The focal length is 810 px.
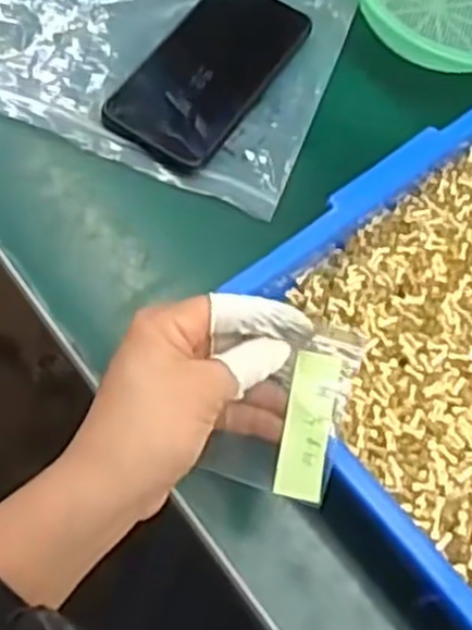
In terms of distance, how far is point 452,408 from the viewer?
1.445ft

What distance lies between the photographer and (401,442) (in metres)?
0.431

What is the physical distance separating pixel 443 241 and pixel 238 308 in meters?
0.164

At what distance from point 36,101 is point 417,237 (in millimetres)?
249

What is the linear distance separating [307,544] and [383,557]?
0.038 m

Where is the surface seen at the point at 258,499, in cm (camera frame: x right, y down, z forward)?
(1.0, 9.2, 43.8)

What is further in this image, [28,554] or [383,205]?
[383,205]

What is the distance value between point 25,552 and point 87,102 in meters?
0.285

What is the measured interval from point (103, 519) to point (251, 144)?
267 millimetres

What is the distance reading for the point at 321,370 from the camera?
0.394 meters

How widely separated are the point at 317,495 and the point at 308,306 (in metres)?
0.124

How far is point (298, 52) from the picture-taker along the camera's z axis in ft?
1.805

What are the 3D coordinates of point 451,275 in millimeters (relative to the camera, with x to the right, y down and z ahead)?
(120, -24, 477)

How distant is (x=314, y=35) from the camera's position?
1.825ft

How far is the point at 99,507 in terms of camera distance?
33.7cm

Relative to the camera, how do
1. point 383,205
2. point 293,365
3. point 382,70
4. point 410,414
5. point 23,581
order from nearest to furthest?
point 23,581
point 293,365
point 410,414
point 383,205
point 382,70

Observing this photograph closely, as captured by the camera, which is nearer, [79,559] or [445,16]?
[79,559]

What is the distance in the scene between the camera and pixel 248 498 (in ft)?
1.436

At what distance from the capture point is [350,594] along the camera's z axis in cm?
42.8

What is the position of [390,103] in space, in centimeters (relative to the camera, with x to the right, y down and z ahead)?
(10.5, -14.3, 54.8)

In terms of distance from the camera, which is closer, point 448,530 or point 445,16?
point 448,530

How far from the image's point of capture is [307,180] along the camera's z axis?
515 mm

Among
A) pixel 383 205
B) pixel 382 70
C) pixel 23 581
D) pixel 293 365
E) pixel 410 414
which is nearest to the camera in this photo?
pixel 23 581
